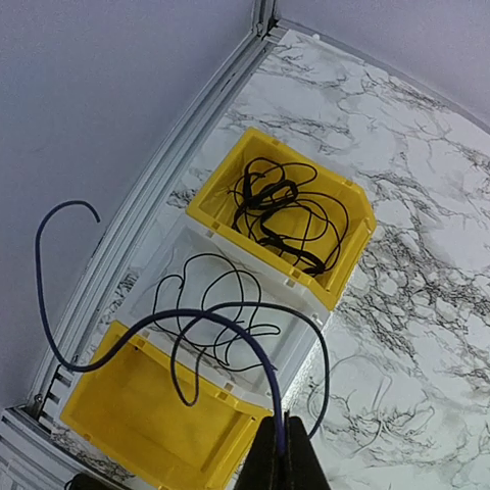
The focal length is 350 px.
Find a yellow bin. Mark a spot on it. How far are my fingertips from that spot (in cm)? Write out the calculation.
Where the fingertips would meet: at (282, 430), depth ≈ 9.3 cm
Yellow bin: at (203, 206), depth ≈ 34.0 cm
Forward = object depth - fingertip depth = 34.0 - 9.3 = 24.7 cm
Right of the fingertips ≈ -7.7 cm
Down from the fingertips ≈ -9.8 cm
Straight-line distance = √(forward² + right² + down²) = √(24.7² + (-7.7)² + (-9.8)²) = 27.7 cm
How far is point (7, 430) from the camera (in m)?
0.308
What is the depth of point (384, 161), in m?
0.454
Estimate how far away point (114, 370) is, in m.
0.342
